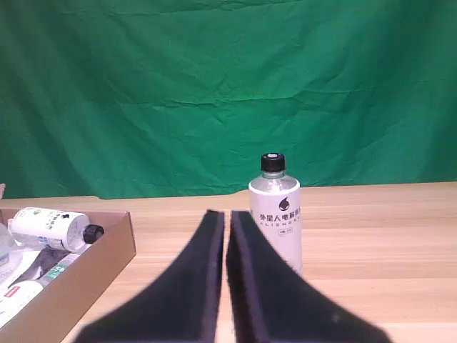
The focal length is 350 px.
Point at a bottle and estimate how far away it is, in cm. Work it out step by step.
Position in the image: (37, 228)
Edge pixels: (48, 246), (52, 209)
Size in pixels = √((52 − 48)² + (246 − 209)²) = 37 px
Actual size ≈ 5.8 cm
Depth = focal length × actual size / size in pixels = 350 × 5.8 / 37 = 54.9 cm
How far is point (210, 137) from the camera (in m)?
1.045
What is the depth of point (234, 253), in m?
0.100
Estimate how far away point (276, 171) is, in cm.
43.6
